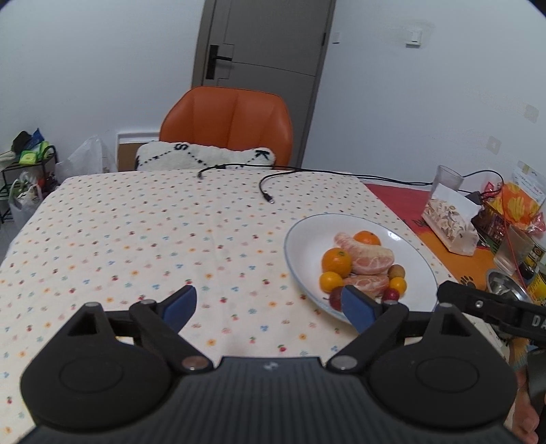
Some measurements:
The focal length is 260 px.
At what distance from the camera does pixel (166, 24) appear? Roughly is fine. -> Roughly 109 cm from the viewpoint.
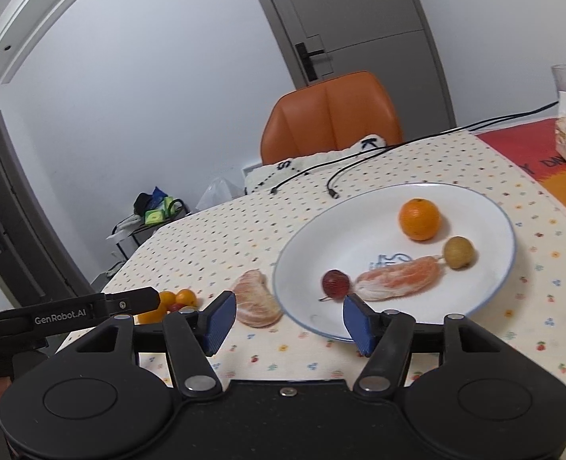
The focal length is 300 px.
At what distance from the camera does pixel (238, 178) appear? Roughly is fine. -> Roughly 191 cm from the viewpoint.
